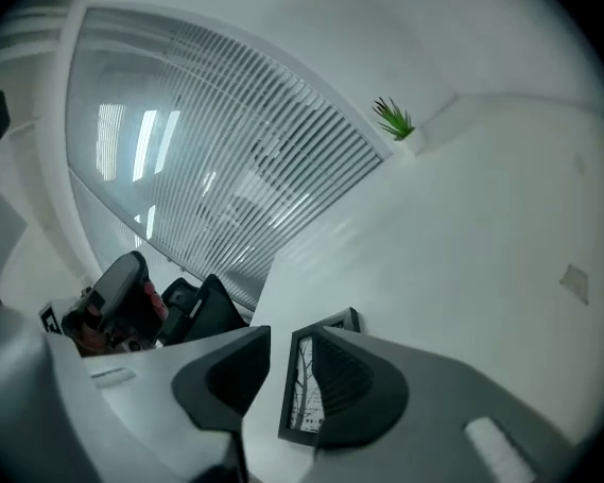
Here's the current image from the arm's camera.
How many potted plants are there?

There is one potted plant.

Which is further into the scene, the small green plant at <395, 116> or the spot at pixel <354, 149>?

The spot at pixel <354, 149>.

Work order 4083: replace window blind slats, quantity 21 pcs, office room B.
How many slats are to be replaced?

21 pcs

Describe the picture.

A fisheye view shows a gripper's dark fingers over a white surface with a dark-framed picture and a small green plant in a white pot, beside a window with blinds and some dark chairs.

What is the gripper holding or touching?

The gripper doesn't appear to be holding anything; its open fingers are over or near a dark-framed picture.

